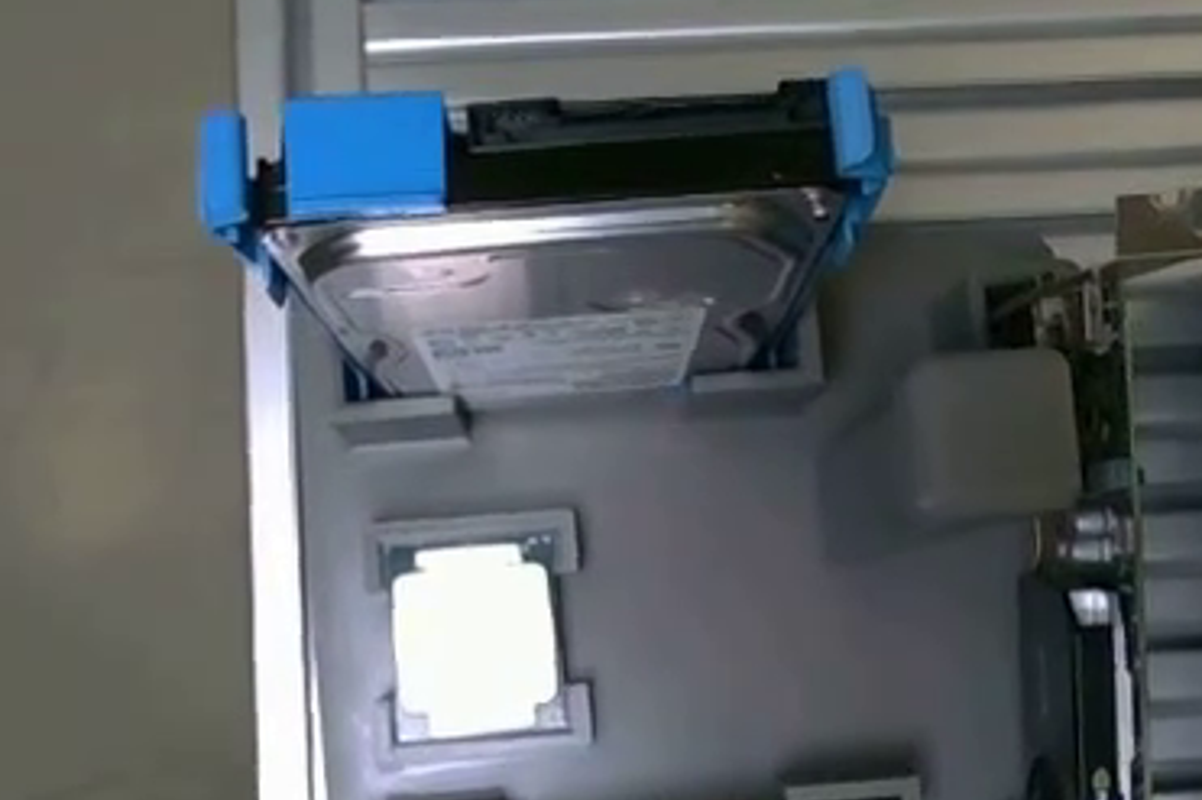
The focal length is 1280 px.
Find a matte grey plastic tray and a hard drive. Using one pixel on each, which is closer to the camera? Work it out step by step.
Matte grey plastic tray: pixel (750, 785), depth ≈ 35.1 cm
Hard drive: pixel (536, 251), depth ≈ 22.0 cm
Depths: 22.0 < 35.1
Closer to the camera: hard drive
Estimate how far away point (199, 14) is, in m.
1.260
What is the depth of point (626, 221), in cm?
21.4
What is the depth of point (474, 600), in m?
0.341
